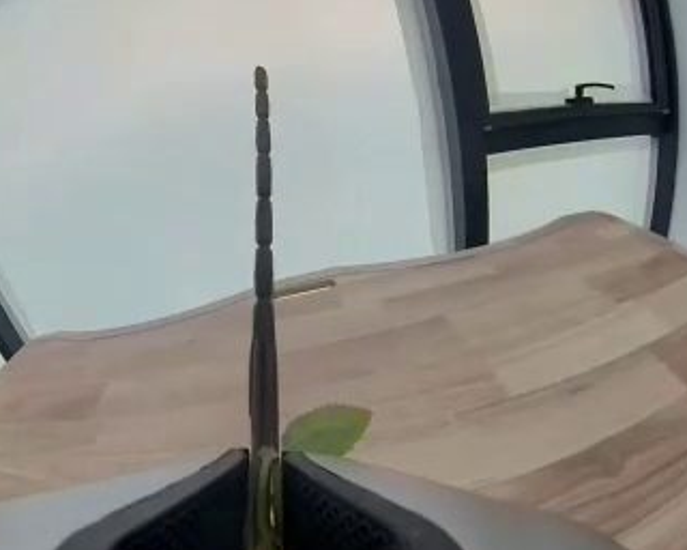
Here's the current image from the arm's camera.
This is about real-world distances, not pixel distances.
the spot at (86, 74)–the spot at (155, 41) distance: 21.4 cm.
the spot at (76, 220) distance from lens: 77.0 cm.
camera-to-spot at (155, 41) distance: 64.0 cm.
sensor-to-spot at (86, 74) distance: 62.3 cm.
